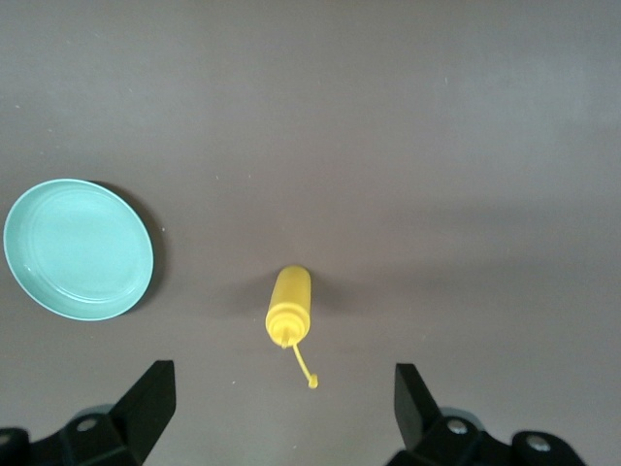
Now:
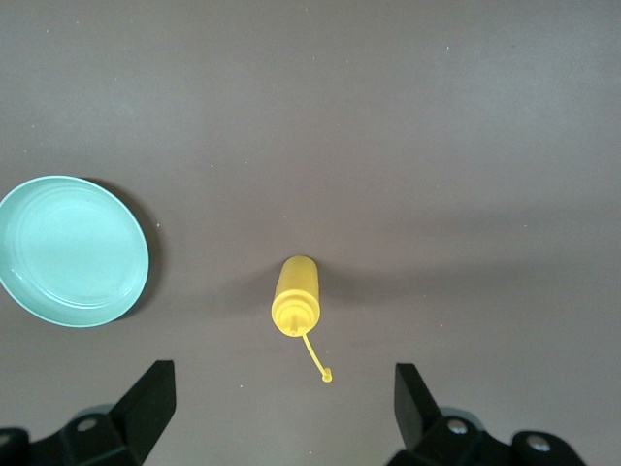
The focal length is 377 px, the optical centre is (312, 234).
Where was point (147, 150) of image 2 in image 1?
[156, 159]
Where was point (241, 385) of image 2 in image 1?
[234, 383]
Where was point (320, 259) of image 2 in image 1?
[314, 269]
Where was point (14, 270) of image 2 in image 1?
[26, 265]
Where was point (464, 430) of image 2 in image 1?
on the gripper
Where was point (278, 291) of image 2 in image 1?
[273, 302]
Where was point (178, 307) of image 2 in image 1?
[178, 306]
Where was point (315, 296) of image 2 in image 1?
[307, 308]
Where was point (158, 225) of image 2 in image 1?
[163, 229]
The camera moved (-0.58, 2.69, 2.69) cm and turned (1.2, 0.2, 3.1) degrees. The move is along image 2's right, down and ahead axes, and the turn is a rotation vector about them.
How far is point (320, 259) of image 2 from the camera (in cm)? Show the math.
In image 1: (314, 269)
Lens distortion: small
Without the rotation = (314, 269) rotated by (-1.2, -0.2, -3.1) degrees = (315, 277)
Parallax in y = 277 - 259 = 18 px
Pixels from centre = 277 - 234 = 43 px
Depth = (focal length * move down - pixels from centre * move ahead) / parallax = (377 * 2.69 - 43 * 2.69) / 18 = (1014.13 - 115.67) / 18 = 898.46 / 18 = 49.9 cm
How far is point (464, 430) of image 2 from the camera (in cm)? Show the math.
In image 1: it moves with the camera, so can't triangulate
Estimated depth ~ 10.1 cm
